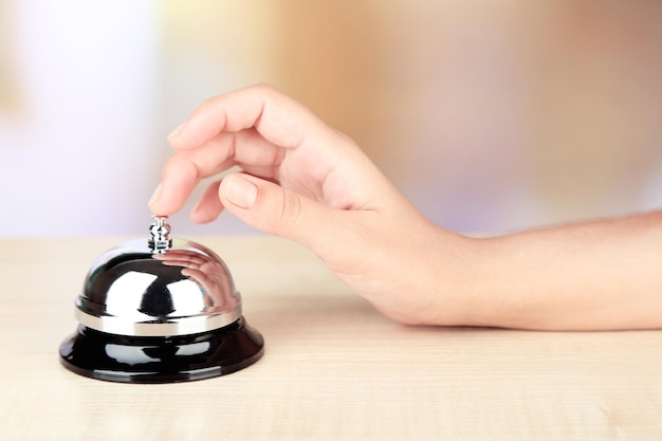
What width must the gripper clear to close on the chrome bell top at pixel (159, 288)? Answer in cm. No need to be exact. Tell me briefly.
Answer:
I'd say 6 centimeters.
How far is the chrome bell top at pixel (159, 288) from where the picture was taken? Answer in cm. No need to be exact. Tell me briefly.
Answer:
Approximately 63 centimeters.
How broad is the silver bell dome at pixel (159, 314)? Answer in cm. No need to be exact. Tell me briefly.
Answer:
My estimate is 7 centimeters.
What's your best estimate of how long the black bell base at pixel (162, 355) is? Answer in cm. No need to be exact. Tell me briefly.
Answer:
It's about 8 centimeters long.
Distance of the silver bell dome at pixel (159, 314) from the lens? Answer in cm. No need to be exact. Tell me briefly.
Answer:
The depth is 63 centimeters.
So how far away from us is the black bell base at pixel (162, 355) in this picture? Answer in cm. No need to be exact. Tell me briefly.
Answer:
Estimated at 62 centimeters.
